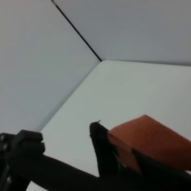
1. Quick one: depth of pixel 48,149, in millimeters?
668 millimeters
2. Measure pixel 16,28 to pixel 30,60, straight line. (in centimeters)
8.0 centimeters
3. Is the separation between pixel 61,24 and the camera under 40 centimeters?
no
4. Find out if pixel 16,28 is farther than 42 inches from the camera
no
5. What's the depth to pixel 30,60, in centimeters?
71.5 centimeters
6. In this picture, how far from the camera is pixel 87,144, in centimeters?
59.1 centimeters
